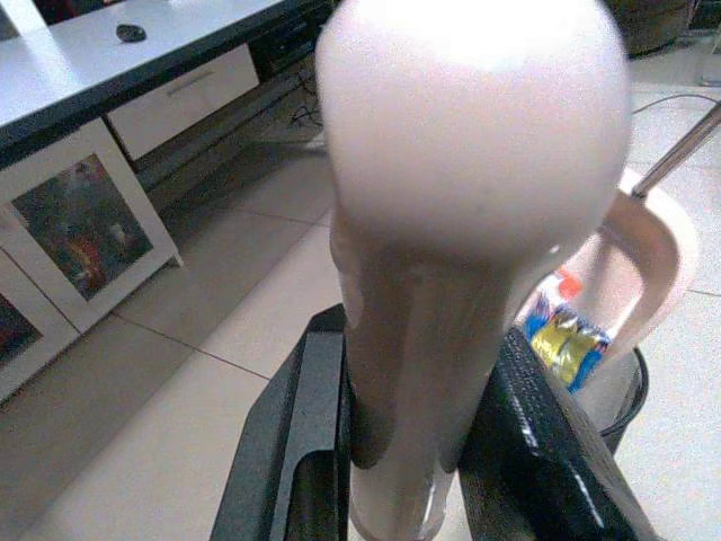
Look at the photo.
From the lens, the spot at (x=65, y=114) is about 44.2cm away.
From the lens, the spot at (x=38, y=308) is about 102.6cm away.
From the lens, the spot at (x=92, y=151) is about 105.4cm away.
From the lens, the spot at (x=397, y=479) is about 7.8cm away.
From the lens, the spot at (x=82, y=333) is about 112.8cm away.
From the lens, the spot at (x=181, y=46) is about 51.9cm away.
